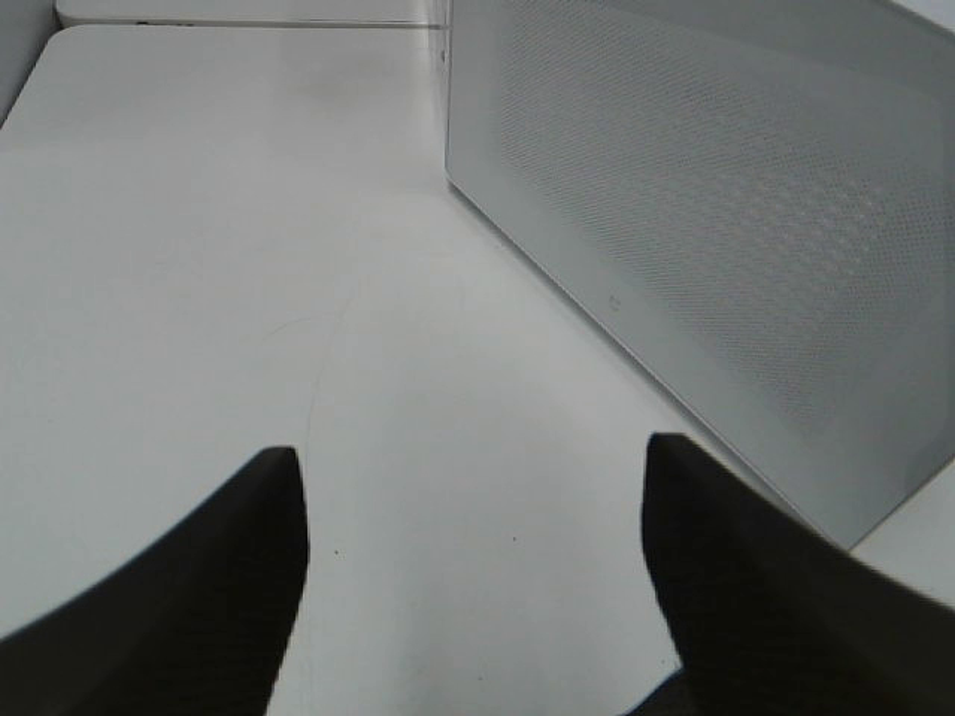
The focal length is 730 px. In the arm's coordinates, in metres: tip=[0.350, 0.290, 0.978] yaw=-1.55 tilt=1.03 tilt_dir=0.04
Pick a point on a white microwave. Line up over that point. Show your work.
White microwave: at (724, 170)
Spot straight below the gripper: below the picture
Error right in the picture ≈ 0.101 m
Error up in the picture ≈ 0.184 m
Picture right, in the arm's axes = (cos(yaw), sin(yaw)) = (cos(-1.55), sin(-1.55)) = (0.021, -1.000)
Picture up, in the arm's axes = (-sin(yaw), cos(yaw)) = (1.000, 0.021)
Move = error right × picture right + error up × picture up = 0.101 × (0.021, -1.000) + 0.184 × (1.000, 0.021) = (0.186, -0.097) m
Goal = tip + move = (0.350, 0.290) + (0.186, -0.097) = (0.536, 0.193) m
Distance to move = √(0.186² + (-0.097)²) = 0.210 m
Already lined up (within 0.02 m)? 0.210 ≥ 0.02, so no
